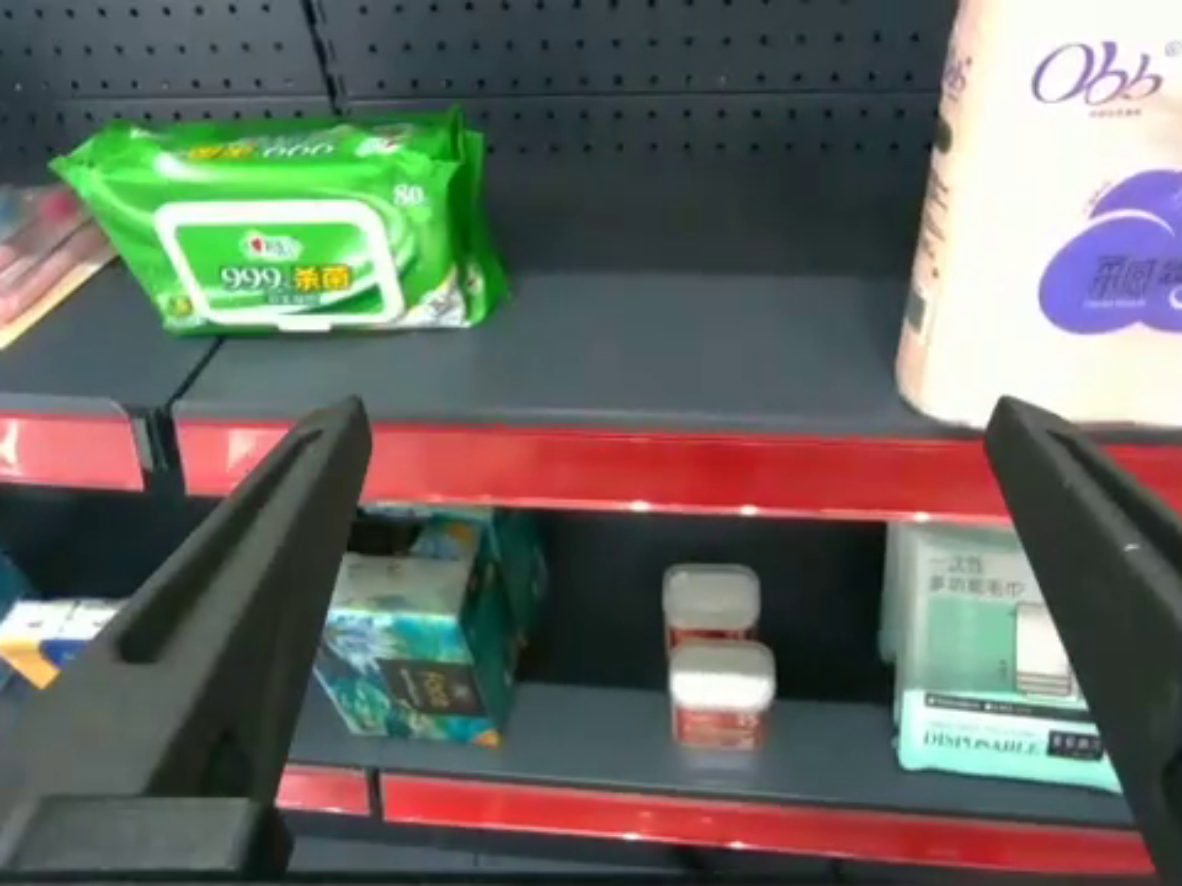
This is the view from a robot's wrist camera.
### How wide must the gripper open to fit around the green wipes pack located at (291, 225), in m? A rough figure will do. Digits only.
0.11

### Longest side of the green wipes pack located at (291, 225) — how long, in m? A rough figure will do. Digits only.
0.19

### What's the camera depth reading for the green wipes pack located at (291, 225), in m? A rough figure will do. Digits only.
0.40

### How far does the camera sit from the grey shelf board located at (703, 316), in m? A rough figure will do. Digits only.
0.45

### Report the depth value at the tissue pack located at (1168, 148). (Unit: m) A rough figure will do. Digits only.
0.29

